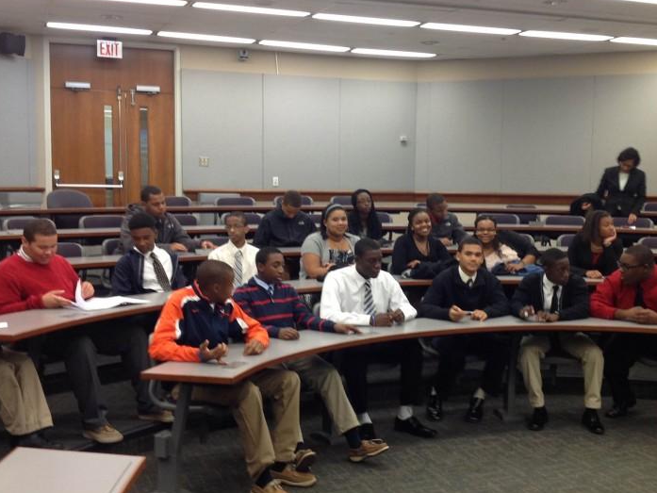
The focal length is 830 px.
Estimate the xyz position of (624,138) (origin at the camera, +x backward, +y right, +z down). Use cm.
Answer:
(-1342, 485, -178)

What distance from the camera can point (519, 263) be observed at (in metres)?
7.09

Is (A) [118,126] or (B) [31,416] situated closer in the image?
(B) [31,416]

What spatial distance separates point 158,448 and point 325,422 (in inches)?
55.1

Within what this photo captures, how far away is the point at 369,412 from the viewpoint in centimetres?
606

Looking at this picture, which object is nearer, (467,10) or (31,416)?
(31,416)

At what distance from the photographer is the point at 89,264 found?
6793 millimetres

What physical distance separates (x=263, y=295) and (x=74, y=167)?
9.04 m

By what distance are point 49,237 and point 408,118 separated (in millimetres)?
10620

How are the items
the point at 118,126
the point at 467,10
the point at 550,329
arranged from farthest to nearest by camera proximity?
the point at 118,126 → the point at 467,10 → the point at 550,329

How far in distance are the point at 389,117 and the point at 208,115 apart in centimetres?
328

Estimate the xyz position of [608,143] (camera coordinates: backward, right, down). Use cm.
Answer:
(-1357, 463, -170)

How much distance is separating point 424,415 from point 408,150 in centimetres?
964

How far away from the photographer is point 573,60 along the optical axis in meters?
13.8

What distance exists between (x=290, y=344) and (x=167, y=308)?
0.73m

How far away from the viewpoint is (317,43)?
43.0ft

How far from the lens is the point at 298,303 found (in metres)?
5.28

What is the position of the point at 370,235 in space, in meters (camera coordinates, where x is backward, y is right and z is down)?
(-8.48, 0.44, -0.11)

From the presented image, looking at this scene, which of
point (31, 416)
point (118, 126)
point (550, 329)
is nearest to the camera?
point (31, 416)

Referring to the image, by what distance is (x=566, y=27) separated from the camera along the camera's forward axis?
11.1m

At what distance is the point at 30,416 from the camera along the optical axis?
187 inches

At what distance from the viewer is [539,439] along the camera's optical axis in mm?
5461
